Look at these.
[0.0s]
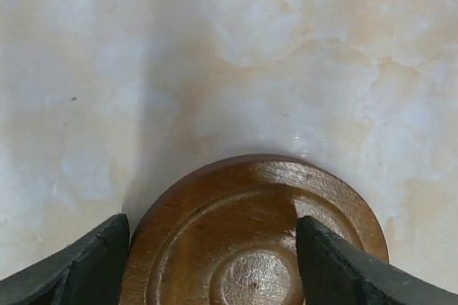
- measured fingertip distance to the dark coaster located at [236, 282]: 2.5 cm
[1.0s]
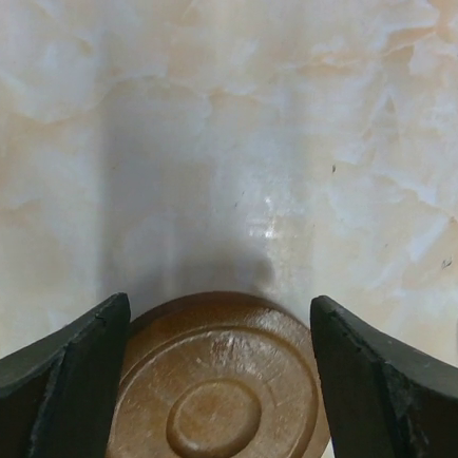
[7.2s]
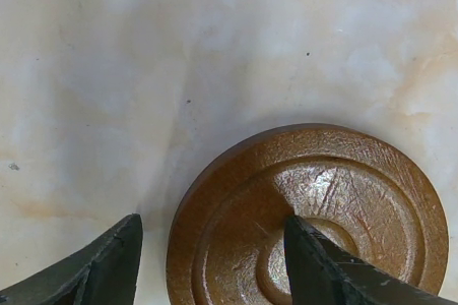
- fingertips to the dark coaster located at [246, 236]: 1.3 cm
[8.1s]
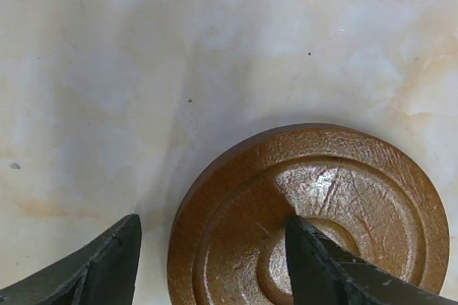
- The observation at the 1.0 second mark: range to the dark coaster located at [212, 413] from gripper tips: 5.2 cm
